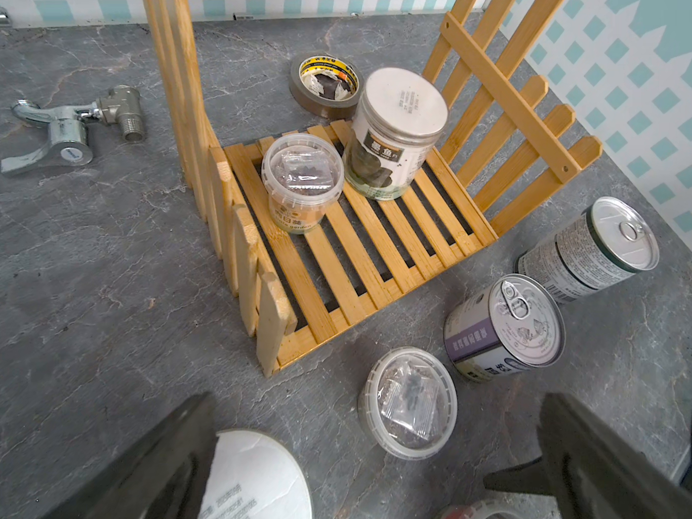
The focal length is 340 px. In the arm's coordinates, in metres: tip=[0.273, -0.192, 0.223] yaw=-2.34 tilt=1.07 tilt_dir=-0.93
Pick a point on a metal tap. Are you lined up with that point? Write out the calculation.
Metal tap: pixel (114, 109)
Spot straight below the gripper: (297, 445)
Offset right in the image ≈ -0.210 m
Offset up in the image ≈ 0.257 m
Image right, in the arm's axes = (cos(yaw), sin(yaw)) = (cos(-2.34), sin(-2.34)) = (-0.696, -0.718)
Image up, in the arm's axes = (-sin(yaw), cos(yaw)) = (0.718, -0.696)
Move = offset right · image right + offset up · image up = -0.210 · (-0.696, -0.718) + 0.257 · (0.718, -0.696) = (0.331, -0.028) m
New position = tip + move = (0.273, -0.192) + (0.331, -0.028) = (0.604, -0.220) m
Distance to move = √(0.331² + (-0.028)²) = 0.332 m
Lined up (within 0.02 m)? 0.332 ≥ 0.02, so no
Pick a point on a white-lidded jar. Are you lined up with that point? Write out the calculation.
White-lidded jar: pixel (401, 111)
Spot straight below the gripper: (297, 445)
Offset right in the image ≈ 0.050 m
Offset up in the image ≈ 0.235 m
Image right, in the arm's axes = (cos(yaw), sin(yaw)) = (cos(-2.34), sin(-2.34)) = (-0.696, -0.718)
Image up, in the arm's axes = (-sin(yaw), cos(yaw)) = (0.718, -0.696)
Move = offset right · image right + offset up · image up = 0.050 · (-0.696, -0.718) + 0.235 · (0.718, -0.696) = (0.134, -0.199) m
New position = tip + move = (0.273, -0.192) + (0.134, -0.199) = (0.407, -0.391) m
Distance to move = √(0.134² + (-0.199)²) = 0.240 m
Lined up (within 0.02 m)? 0.240 ≥ 0.02, so no
